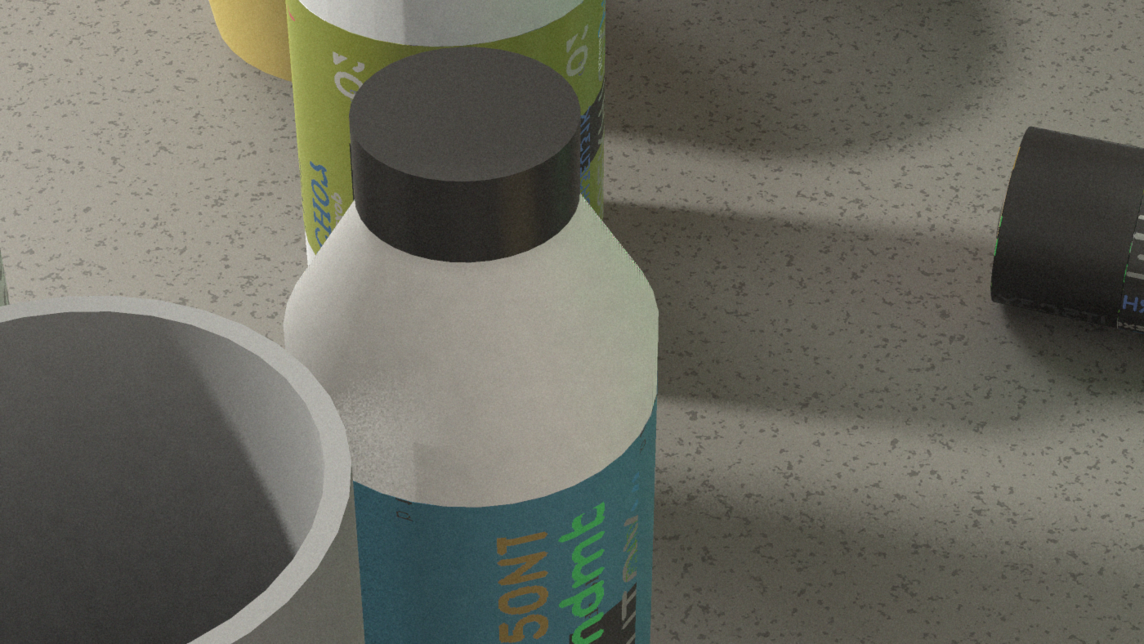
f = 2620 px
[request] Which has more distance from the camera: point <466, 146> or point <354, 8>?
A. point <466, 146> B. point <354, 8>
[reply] B
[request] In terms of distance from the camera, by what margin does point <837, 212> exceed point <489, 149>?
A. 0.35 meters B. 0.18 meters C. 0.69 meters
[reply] B
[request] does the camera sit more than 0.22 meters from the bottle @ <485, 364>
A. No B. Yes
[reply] B
